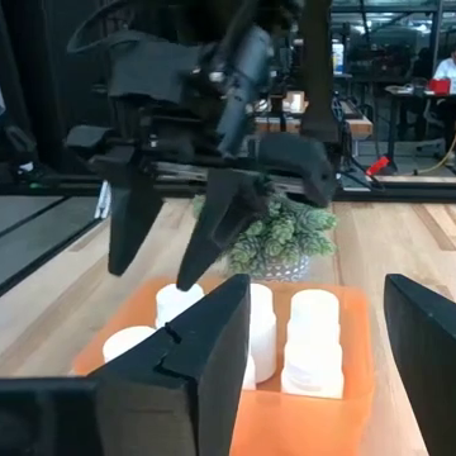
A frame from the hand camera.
What lateral offset do the fingertips have to make up to be aligned with the bright orange rectangular plastic basket at column 291, row 424, in centimetres? Reply in plain English.
=> The horizontal offset in the image from the tool tip to the bright orange rectangular plastic basket at column 291, row 424 is 0.8 centimeters left.
How far away does the bright orange rectangular plastic basket at column 291, row 424 sit from the point where this was shot, in centimetres? Reply in plain English.
=> The bright orange rectangular plastic basket at column 291, row 424 appears at a camera distance of 23.4 centimeters.
Q: Based on the wrist camera image, which vertical direction must the end effector shift to point directly at the bright orange rectangular plastic basket at column 291, row 424? Reply in plain English.
=> To face the bright orange rectangular plastic basket at column 291, row 424 head-on, the arm should shift in its camera frame down.
